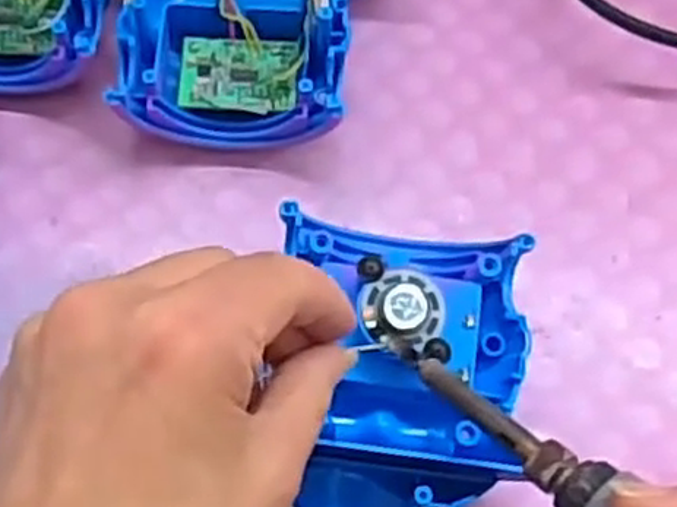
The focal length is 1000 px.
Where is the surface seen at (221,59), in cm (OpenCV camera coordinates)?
(-4.4, -7.1, 37.2)

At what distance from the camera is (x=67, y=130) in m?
0.376

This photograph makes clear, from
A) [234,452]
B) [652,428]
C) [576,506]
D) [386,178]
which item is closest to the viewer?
[234,452]

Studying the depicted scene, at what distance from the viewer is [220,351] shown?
21.6cm

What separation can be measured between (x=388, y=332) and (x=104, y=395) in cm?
11.6

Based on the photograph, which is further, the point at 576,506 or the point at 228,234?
the point at 228,234

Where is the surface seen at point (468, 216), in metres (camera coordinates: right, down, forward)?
(0.047, -0.013, 0.369)

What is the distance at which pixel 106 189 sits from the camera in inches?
14.51

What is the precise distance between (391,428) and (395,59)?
150 millimetres

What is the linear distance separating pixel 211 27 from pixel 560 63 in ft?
0.449

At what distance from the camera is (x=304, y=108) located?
358 mm

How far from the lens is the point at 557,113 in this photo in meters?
0.393

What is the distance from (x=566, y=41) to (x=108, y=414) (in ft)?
0.883

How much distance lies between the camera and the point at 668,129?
39.0 centimetres

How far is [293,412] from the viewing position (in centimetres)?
25.3

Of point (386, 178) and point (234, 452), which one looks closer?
point (234, 452)

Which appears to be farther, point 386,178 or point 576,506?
point 386,178

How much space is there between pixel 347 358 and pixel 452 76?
0.151 m

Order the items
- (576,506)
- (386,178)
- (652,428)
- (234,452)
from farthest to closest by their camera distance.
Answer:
1. (386,178)
2. (652,428)
3. (576,506)
4. (234,452)

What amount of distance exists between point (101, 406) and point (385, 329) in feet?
0.383

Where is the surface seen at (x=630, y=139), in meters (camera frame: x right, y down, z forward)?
(0.109, -0.042, 0.388)

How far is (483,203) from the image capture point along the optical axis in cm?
37.2

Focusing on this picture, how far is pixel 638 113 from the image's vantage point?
39.4cm
